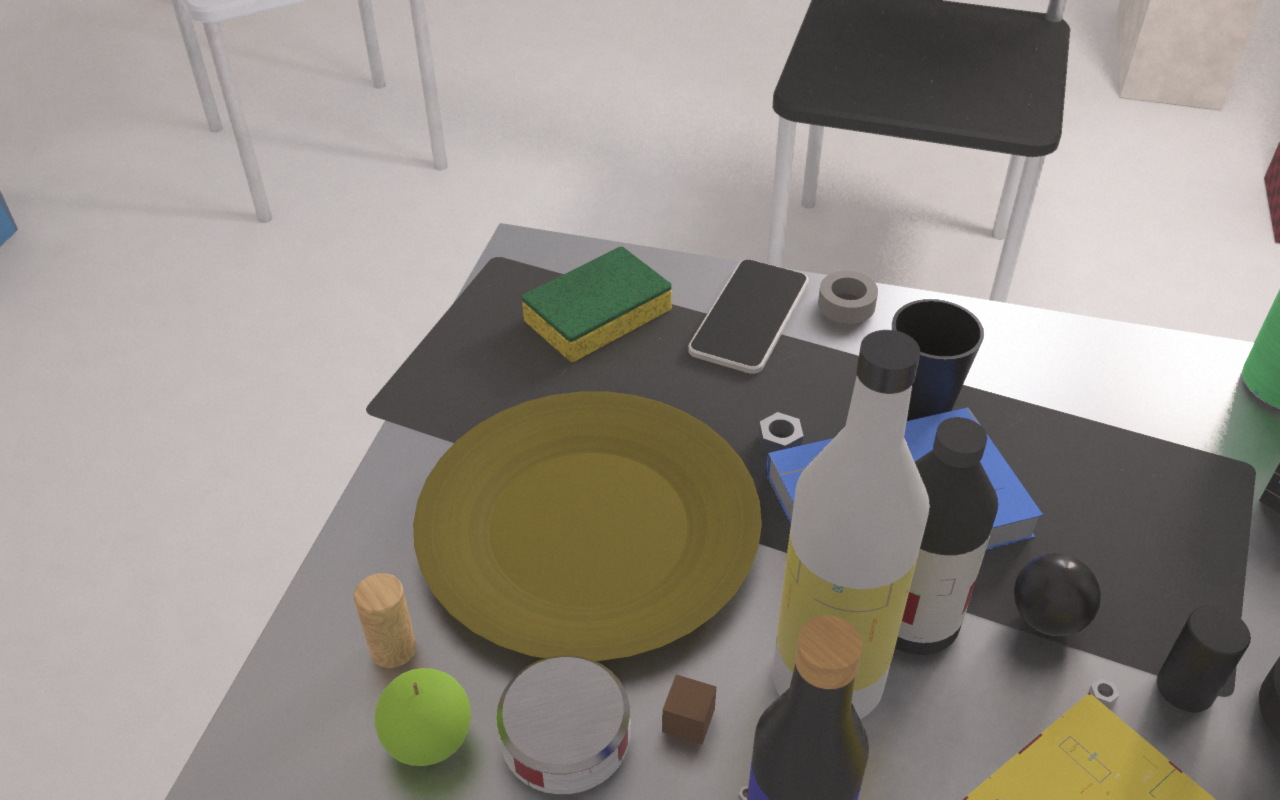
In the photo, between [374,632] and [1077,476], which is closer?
[374,632]

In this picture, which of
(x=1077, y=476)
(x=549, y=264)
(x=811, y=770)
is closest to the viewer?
(x=811, y=770)

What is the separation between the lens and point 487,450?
0.95 meters

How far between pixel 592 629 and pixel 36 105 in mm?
2473

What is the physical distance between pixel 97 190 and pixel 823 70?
60.45 inches

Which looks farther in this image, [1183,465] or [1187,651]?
[1183,465]

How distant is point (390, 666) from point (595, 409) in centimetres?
27.0

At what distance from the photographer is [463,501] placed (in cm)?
91.8

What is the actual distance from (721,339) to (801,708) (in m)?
0.51

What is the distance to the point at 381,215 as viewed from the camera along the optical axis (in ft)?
7.98

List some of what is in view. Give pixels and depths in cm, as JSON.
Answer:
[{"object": "cup", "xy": [939, 338], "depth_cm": 98.7}, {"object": "nut", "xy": [780, 427], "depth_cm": 97.6}]

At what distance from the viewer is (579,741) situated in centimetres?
74.8

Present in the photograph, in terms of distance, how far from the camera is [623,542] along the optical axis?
0.90 metres

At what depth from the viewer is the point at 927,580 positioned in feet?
2.54

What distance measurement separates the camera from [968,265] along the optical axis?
230.7 centimetres

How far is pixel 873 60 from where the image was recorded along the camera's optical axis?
1.95m

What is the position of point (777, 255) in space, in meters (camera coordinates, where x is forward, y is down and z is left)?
(2.066, -0.248, -0.236)

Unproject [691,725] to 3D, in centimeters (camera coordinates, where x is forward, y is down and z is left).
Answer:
(77.2, 20.9, -3.3)
